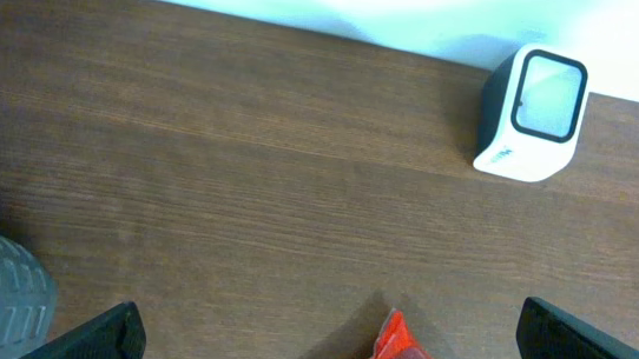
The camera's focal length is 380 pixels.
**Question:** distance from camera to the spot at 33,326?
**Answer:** I'd say 296 millimeters.

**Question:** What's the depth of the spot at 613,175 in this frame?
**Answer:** Roughly 456 millimeters.

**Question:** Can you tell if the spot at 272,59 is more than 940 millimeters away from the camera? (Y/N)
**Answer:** N

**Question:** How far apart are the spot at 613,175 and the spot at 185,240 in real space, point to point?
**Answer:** Around 502 millimeters, point to point.

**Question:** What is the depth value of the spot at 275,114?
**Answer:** Approximately 411 millimeters.

